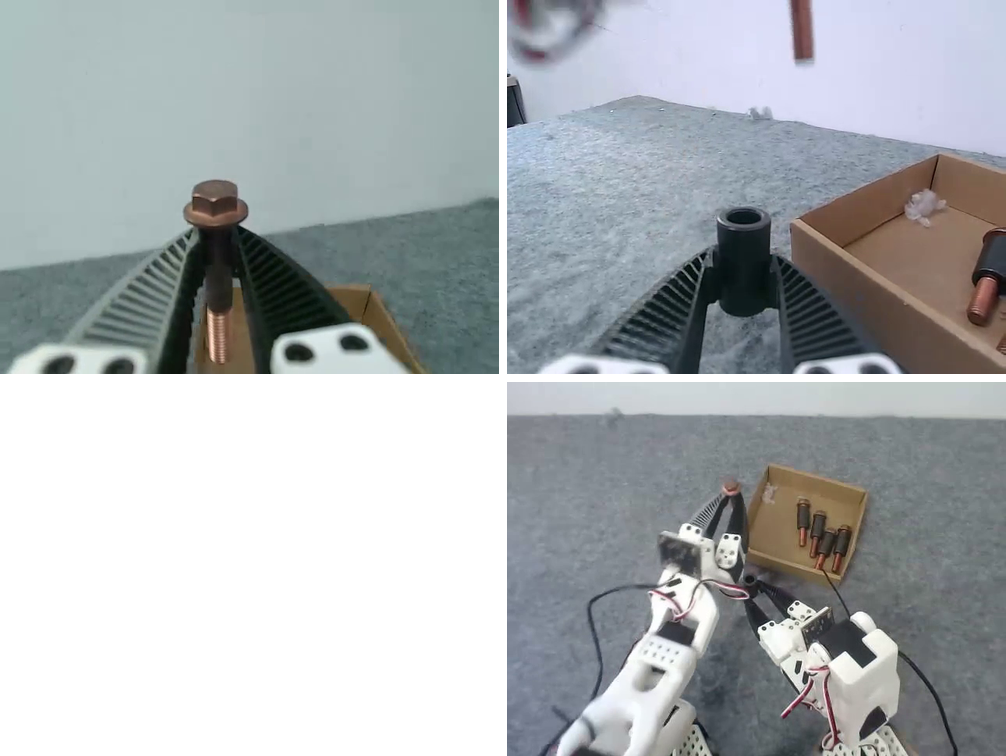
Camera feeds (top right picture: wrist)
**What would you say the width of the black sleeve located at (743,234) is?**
1.8 cm

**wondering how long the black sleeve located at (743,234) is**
3.7 cm

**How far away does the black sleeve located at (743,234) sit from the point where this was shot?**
10.7 cm

